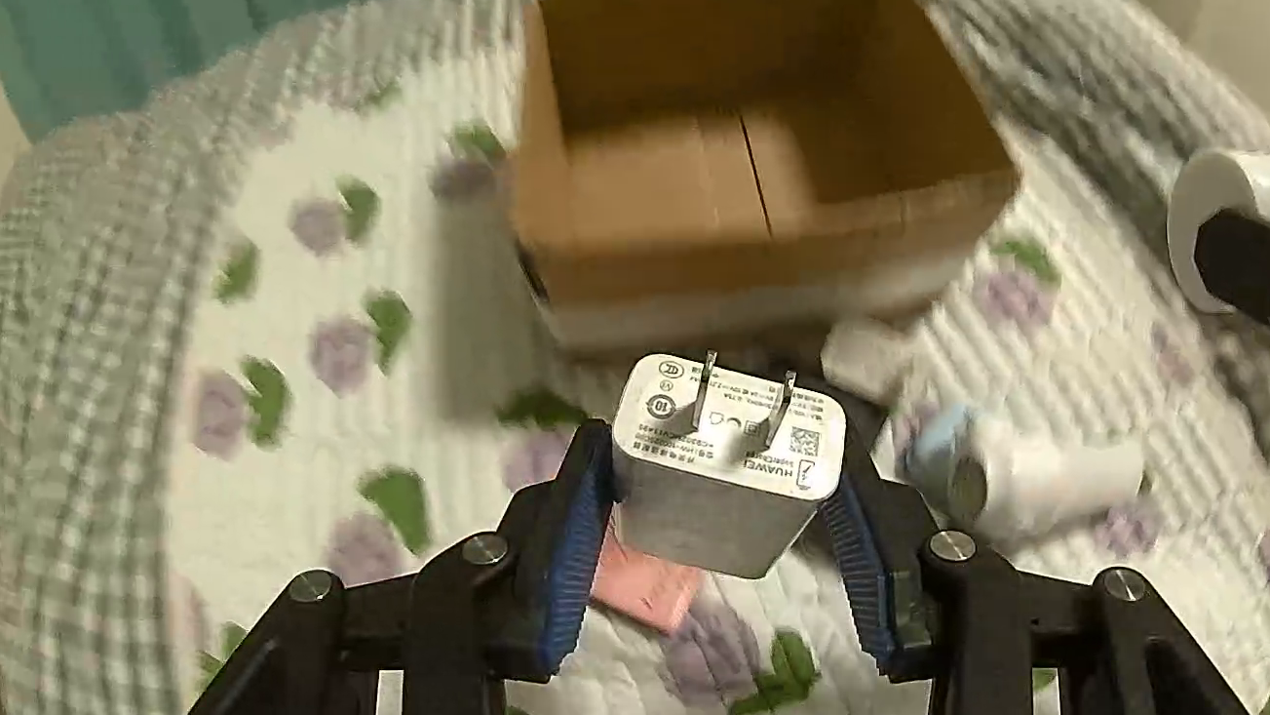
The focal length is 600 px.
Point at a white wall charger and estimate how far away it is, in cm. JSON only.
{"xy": [728, 474], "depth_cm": 9.5}
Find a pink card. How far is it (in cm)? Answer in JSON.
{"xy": [645, 591], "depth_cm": 21.4}
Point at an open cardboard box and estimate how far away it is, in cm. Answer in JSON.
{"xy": [757, 142], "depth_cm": 39.0}
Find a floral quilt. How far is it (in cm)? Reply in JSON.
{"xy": [250, 298], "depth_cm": 26.9}
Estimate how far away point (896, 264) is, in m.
0.264
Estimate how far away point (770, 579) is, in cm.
23.3
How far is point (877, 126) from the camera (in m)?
0.387
